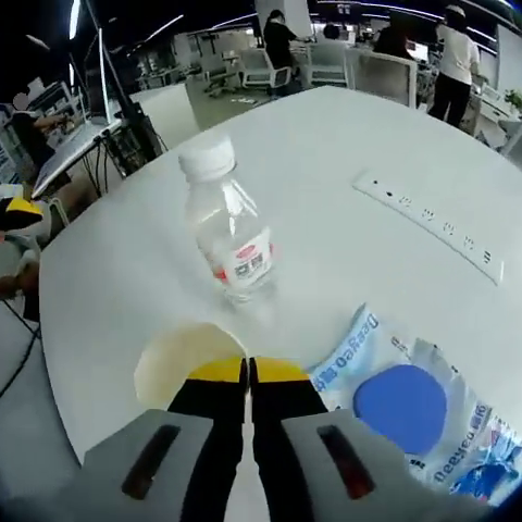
Q: Of the two sideways gaps around the power strip, is the gap to the left border the larger one?
[a] no [b] yes
A: b
Q: Which of the image's two halves, right or left, should you print if you want the power strip in the print?
[a] right [b] left
A: a
Q: With +z pointing forward from the camera, does the bottle at pixel 232,234 have the lesser z coordinate compared with the power strip?
[a] yes [b] no
A: a
Q: Is a small cleared corner of the counter enough for the white cap at pixel 207,158 if it's enough for the bottle at pixel 232,234?
[a] yes [b] no
A: a
